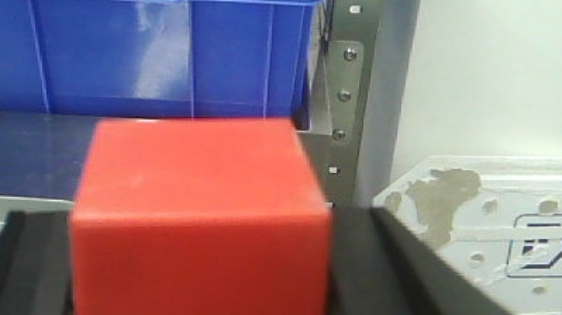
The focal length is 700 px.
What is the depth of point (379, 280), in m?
0.093
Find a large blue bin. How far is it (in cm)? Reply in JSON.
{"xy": [185, 14], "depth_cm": 57.0}
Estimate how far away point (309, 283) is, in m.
0.091
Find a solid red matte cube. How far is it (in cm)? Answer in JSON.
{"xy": [200, 218], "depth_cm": 8.4}
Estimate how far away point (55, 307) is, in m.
0.088
